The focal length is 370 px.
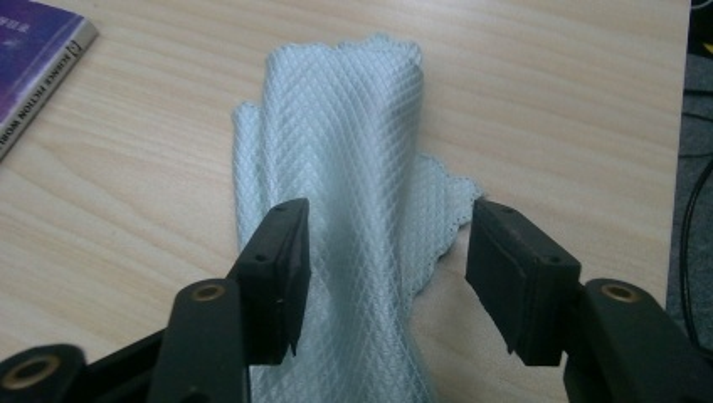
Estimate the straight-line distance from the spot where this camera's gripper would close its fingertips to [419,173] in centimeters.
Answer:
1.9

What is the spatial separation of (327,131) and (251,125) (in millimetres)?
46

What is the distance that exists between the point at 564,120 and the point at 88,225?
0.18 m

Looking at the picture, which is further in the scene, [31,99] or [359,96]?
[31,99]

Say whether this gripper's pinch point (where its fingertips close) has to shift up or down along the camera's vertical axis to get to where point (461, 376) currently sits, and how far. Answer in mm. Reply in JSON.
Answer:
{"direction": "down", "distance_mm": 47}

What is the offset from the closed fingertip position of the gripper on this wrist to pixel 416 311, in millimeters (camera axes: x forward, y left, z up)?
(5, -11, -29)

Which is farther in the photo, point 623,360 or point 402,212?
point 402,212

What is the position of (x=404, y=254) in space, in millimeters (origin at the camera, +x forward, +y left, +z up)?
(118, -16, -17)

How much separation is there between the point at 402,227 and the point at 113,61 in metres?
0.14

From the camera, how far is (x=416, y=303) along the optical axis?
0.12 metres

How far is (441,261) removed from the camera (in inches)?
4.83

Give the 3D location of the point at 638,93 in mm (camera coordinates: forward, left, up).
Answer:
(142, -111, 43)

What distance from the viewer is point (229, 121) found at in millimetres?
142

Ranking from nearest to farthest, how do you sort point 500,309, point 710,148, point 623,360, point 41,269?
point 623,360, point 500,309, point 41,269, point 710,148

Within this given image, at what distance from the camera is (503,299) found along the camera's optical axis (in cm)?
7.6

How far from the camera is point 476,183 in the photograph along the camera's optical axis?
0.408 feet

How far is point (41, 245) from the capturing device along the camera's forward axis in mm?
127

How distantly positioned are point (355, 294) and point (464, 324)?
0.05m

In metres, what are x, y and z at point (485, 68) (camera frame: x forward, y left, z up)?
(0.148, -0.053, 0.054)

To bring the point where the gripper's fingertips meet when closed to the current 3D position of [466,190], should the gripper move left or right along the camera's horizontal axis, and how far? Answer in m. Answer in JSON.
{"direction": "right", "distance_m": 0.026}

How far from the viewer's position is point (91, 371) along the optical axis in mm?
53

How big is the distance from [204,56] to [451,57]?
10.3 cm

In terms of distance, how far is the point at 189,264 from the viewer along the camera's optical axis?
0.406ft

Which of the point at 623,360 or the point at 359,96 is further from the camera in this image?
the point at 359,96

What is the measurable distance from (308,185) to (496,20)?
0.390 feet

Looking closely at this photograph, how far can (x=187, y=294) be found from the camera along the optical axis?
62mm

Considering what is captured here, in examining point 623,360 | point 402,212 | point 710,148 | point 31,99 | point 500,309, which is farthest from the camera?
point 710,148
